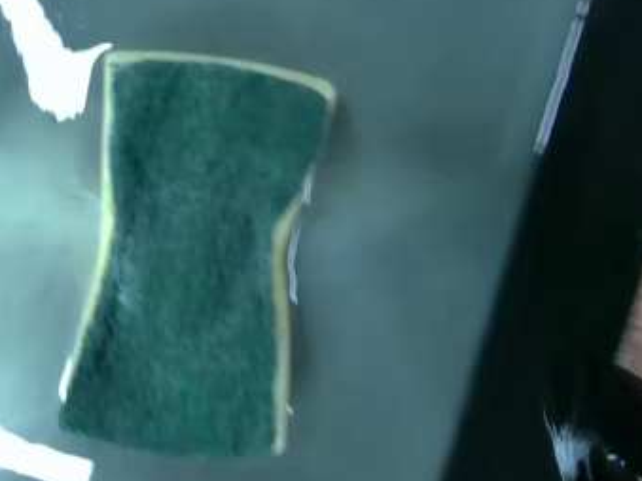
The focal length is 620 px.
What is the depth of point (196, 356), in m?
0.136
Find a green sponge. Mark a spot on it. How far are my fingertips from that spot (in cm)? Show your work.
Where the fingertips would meet: pixel (235, 380), depth ≈ 9.5 cm
Green sponge: pixel (216, 122), depth ≈ 13.1 cm
Ahead = object depth - fingertip depth = 13.1 - 9.5 = 3.6 cm
Right of the fingertips ≈ -0.4 cm
Down from the fingertips ≈ -4.2 cm
Straight-line distance = √(ahead² + right² + down²) = √(3.6² + (-0.4)² + (-4.2)²) = 5.5 cm
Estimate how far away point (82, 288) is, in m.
0.162
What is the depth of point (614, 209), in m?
0.134
